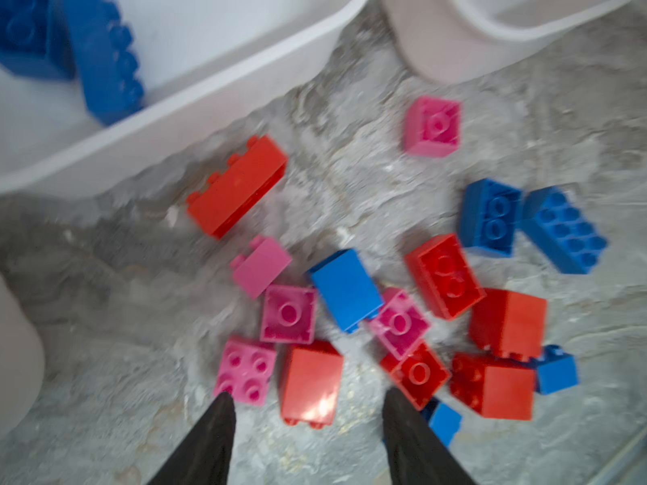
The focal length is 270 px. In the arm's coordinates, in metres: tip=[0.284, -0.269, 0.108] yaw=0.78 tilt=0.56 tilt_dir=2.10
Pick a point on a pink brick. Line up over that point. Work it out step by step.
Pink brick: pixel (290, 302)
Spot straight below the gripper: (287, 351)
Error right in the picture ≈ 0.002 m
Error up in the picture ≈ 0.026 m
Picture right, in the arm's axes = (cos(yaw), sin(yaw)) = (cos(0.78), sin(0.78)) = (0.711, 0.703)
Picture up, in the arm's axes = (-sin(yaw), cos(yaw)) = (-0.703, 0.711)
Move = error right · picture right + error up · picture up = 0.002 · (0.711, 0.703) + 0.026 · (-0.703, 0.711) = (-0.017, 0.020) m
Target = tip + move = (0.284, -0.269) + (-0.017, 0.020) = (0.267, -0.249) m
Distance to move = √((-0.017)² + 0.020²) = 0.026 m
Lined up before moving (within 0.02 m)? 0.026 ≥ 0.02, so no
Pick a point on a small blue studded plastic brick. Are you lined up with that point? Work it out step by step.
Small blue studded plastic brick: pixel (565, 236)
Spot straight below the gripper: (287, 351)
Error right in the picture ≈ 0.210 m
Error up in the picture ≈ 0.068 m
Picture right, in the arm's axes = (cos(yaw), sin(yaw)) = (cos(0.78), sin(0.78)) = (0.711, 0.703)
Picture up, in the arm's axes = (-sin(yaw), cos(yaw)) = (-0.703, 0.711)
Move = error right · picture right + error up · picture up = 0.210 · (0.711, 0.703) + 0.068 · (-0.703, 0.711) = (0.102, 0.196) m
Target = tip + move = (0.284, -0.269) + (0.102, 0.196) = (0.386, -0.073) m
Distance to move = √(0.102² + 0.196²) = 0.221 m
Lined up (within 0.02 m)? 0.221 ≥ 0.02, so no
